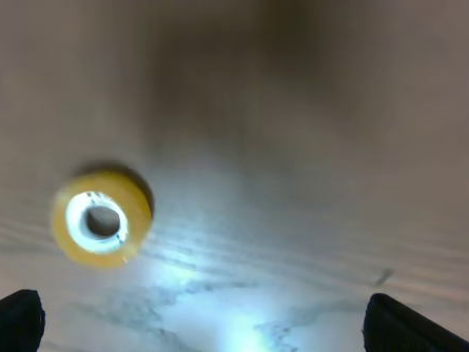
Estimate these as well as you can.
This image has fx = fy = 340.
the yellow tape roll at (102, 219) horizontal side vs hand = left
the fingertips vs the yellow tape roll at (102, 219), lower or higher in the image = lower
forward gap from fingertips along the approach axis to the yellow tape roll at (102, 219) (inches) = 5
